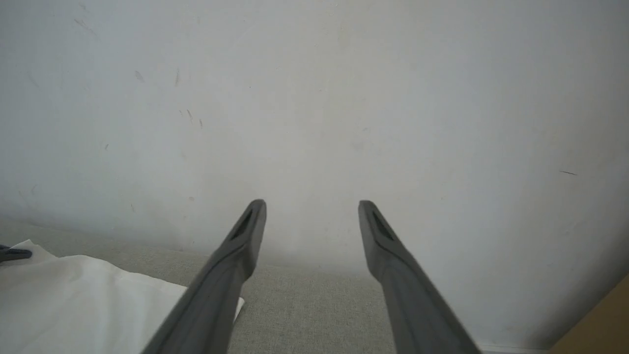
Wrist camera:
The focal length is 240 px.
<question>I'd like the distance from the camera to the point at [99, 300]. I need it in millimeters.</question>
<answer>283 mm</answer>
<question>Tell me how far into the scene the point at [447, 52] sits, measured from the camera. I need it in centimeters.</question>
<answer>33.3 cm</answer>
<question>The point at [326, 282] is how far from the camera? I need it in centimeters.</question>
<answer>38.9 cm</answer>
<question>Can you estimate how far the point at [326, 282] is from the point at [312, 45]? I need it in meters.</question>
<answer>0.361 m</answer>
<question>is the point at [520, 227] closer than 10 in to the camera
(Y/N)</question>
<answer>N</answer>
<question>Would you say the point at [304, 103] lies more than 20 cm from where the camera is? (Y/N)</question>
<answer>Y</answer>
